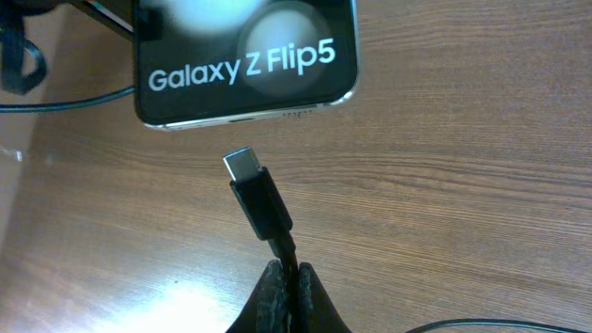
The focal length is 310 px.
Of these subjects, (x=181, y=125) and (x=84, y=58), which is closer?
(x=181, y=125)

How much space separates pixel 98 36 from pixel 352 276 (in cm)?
70.3

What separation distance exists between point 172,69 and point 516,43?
1.181 feet

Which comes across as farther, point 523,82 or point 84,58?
point 84,58

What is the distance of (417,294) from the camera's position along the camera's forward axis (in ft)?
1.001

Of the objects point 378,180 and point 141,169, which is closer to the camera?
point 378,180

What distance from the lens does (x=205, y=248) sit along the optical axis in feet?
1.383

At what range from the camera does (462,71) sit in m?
0.330

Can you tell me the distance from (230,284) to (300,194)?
0.490 ft

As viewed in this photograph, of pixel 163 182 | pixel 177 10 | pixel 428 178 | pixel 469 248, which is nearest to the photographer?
pixel 177 10

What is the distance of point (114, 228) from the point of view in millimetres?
506

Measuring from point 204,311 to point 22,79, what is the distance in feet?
1.158

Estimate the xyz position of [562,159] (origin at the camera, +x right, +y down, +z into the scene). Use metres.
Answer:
(0.245, -0.006, 0.279)

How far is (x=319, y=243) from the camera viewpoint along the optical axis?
0.357 metres

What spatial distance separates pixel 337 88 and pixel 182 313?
434mm

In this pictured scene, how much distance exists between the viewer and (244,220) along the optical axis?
15.94 inches

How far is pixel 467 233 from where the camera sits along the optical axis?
0.977ft

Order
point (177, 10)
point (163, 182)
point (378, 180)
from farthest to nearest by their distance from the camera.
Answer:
point (163, 182), point (378, 180), point (177, 10)

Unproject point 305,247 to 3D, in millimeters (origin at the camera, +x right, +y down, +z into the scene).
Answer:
(12, 96, 363)

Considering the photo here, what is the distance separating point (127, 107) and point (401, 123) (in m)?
0.482

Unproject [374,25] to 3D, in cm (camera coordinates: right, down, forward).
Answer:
(9.9, -17.8, 38.4)

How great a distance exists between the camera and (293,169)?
390 millimetres

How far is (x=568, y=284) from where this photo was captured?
0.260 metres
